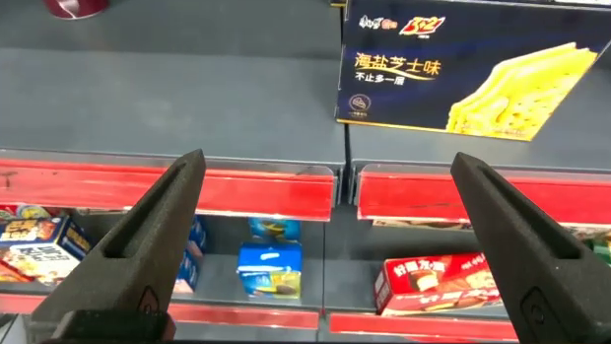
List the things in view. Grey shelves with red edge strips, a dark blue box with a picture of crackers, several blue and red packaged boxes, part of a dark red object, and two black gripper fingers.
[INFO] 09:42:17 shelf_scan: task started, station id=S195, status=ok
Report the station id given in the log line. The station id is S195.
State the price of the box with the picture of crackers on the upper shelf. I can't tell its price from the photo.
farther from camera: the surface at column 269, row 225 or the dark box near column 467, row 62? The surface at column 269, row 225.
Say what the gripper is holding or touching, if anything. Nothing, it's empty.
